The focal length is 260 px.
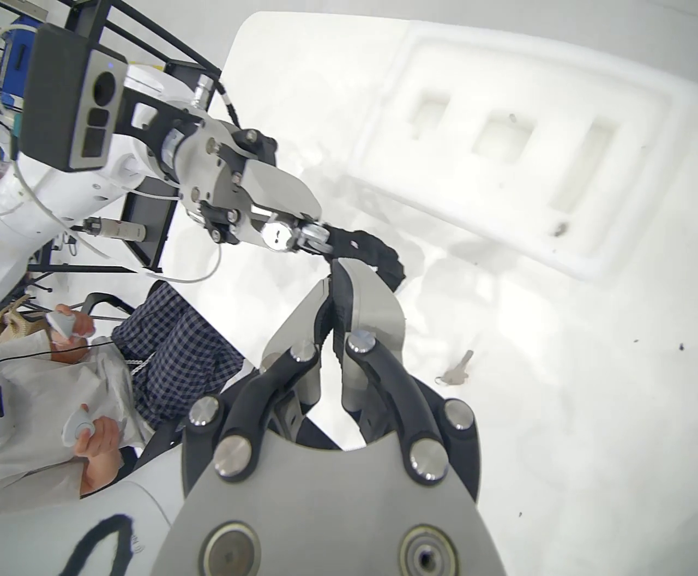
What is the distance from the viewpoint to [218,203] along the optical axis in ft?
0.649

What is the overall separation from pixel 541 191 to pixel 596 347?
0.580 ft

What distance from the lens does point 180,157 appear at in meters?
0.208

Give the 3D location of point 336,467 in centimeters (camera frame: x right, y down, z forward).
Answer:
(0.0, 4.2, 5.7)

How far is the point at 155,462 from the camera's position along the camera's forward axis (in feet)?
1.188

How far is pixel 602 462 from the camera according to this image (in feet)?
0.821

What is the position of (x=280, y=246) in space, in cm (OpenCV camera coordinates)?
(-3.9, -2.1, 17.5)

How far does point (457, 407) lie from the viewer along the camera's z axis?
0.070 meters

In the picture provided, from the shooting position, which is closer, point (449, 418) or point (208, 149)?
point (449, 418)

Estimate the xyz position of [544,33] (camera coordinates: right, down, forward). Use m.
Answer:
(0.661, -0.783, 0.725)

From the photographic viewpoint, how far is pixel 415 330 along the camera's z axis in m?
0.349

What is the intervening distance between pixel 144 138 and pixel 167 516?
43.0cm

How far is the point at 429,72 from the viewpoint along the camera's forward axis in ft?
0.994

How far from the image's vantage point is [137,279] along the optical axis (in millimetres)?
1777

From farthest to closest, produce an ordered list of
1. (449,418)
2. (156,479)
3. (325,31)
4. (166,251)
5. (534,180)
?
(166,251) → (325,31) → (156,479) → (534,180) → (449,418)

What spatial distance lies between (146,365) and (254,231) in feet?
2.477

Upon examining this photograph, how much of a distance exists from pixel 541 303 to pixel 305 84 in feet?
1.555

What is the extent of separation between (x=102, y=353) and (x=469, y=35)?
106.0 centimetres

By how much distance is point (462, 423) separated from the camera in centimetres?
6.6

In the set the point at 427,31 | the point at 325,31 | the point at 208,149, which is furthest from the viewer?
the point at 325,31

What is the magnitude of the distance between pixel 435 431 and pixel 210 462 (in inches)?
2.16

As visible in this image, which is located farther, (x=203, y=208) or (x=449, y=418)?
(x=203, y=208)

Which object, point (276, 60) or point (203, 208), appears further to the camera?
point (276, 60)
